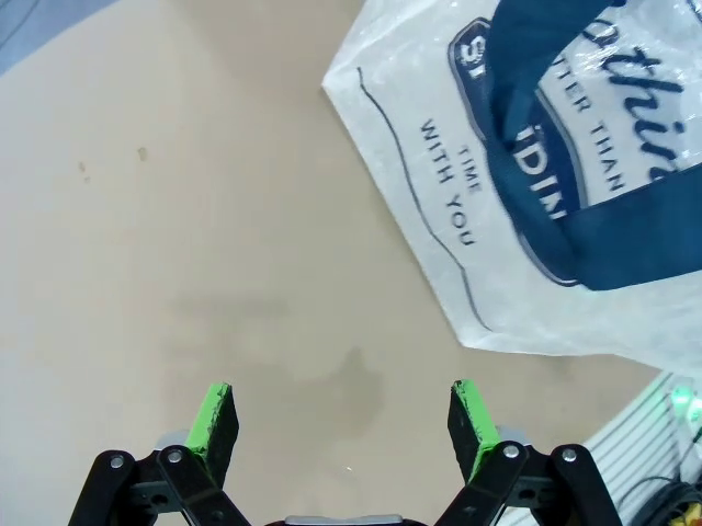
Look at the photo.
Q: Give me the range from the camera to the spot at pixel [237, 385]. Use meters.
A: From where the picture was taken, the spot at pixel [237, 385] is about 0.285 m away.
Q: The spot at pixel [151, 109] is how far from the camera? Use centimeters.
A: The spot at pixel [151, 109] appears at a camera distance of 29.1 cm.
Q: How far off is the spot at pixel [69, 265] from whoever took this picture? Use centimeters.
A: The camera is separated from the spot at pixel [69, 265] by 27.2 cm.
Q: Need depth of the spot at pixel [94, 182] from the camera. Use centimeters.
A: The spot at pixel [94, 182] lies at roughly 28.0 cm from the camera.
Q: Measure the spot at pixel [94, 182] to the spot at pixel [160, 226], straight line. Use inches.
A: The spot at pixel [94, 182] and the spot at pixel [160, 226] are 3.0 in apart.
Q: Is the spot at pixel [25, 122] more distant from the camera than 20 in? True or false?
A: False.
